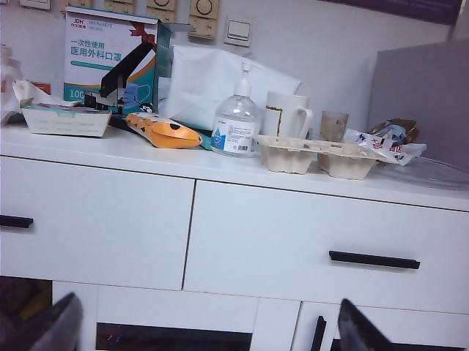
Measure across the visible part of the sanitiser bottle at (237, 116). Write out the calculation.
True span ~ 16.1 cm
Edge pixels: (231, 155), (247, 63)
Apparent span = sqrt((247 - 231)**2 + (155 - 63)**2) = 93 px
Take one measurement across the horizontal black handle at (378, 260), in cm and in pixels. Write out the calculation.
True span ~ 14.6 cm
Edge pixels: (330, 255), (419, 265)
Apparent span = sqrt((419 - 330)**2 + (265 - 255)**2) = 90 px
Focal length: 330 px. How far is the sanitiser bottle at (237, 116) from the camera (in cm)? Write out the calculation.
Depth = focal length * true span / apparent span = 330 * 16.1 / 93 = 57.1 cm
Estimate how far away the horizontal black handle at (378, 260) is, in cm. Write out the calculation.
Depth = focal length * true span / apparent span = 330 * 14.6 / 90 = 53.5 cm
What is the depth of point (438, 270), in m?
0.556
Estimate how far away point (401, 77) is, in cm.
103.6
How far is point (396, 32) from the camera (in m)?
1.158
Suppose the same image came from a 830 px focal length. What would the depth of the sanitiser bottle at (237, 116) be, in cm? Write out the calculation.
Depth = focal length * true span / apparent span = 830 * 16.1 / 93 = 143.7 cm
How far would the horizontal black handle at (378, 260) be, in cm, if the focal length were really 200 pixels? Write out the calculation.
Depth = focal length * true span / apparent span = 200 * 14.6 / 90 = 32.4 cm
